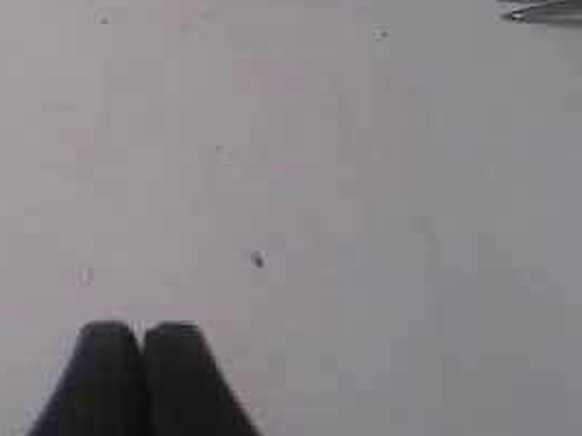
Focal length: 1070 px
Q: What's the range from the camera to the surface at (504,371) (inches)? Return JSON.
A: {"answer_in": 9.1}
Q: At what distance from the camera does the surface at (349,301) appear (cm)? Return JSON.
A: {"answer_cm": 23.3}
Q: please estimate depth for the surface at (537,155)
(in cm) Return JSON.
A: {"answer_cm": 27.0}
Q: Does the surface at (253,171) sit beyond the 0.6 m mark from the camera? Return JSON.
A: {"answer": false}
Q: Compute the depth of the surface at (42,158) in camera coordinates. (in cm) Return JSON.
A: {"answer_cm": 23.9}
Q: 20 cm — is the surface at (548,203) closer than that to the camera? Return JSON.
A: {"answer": false}
